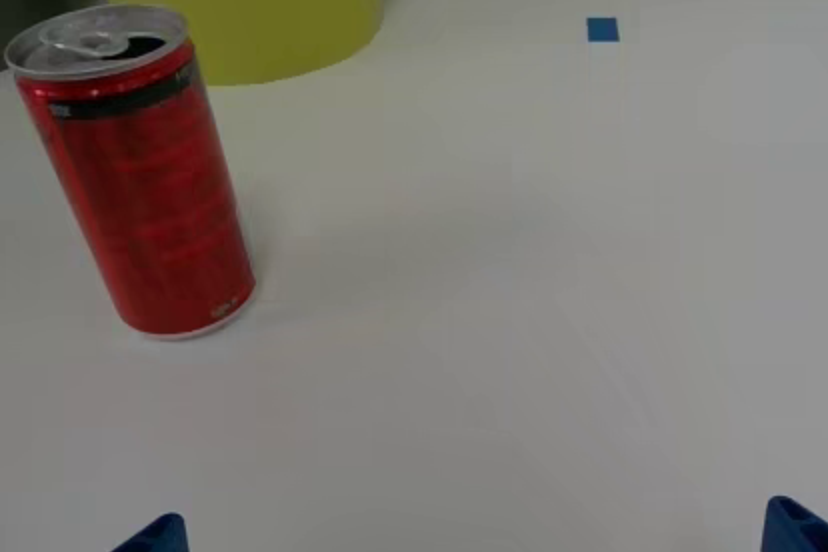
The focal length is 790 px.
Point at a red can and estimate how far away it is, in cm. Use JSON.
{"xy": [129, 121], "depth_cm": 22.5}
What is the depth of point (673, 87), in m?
0.423
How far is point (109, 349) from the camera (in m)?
0.281
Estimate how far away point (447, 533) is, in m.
0.219
